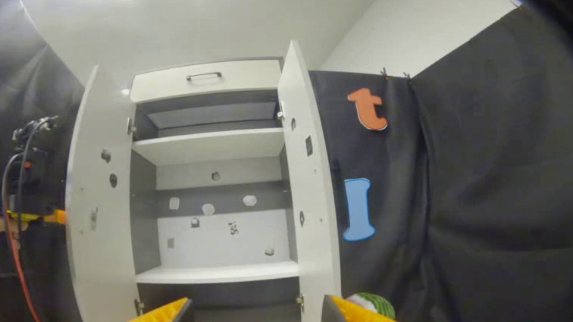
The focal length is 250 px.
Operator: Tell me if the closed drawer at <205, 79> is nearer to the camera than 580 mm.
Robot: no
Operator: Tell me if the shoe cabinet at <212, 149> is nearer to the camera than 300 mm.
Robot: no
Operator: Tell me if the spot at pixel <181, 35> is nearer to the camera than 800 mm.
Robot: no
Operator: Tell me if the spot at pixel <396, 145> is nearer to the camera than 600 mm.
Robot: no
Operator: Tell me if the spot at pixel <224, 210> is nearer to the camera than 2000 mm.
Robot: yes
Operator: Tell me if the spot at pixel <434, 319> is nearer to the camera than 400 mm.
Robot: no
